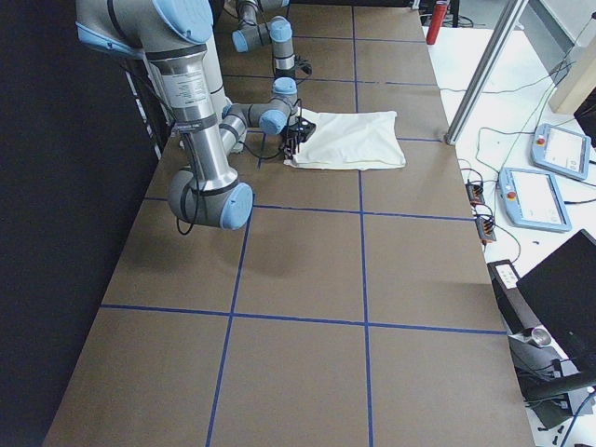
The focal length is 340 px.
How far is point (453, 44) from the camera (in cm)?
209.5
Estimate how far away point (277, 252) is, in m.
1.143
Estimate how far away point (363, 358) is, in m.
0.951
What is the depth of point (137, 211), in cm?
125.2
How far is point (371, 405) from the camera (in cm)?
88.6
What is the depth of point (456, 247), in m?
1.153
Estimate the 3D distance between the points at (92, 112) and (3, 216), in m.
0.406
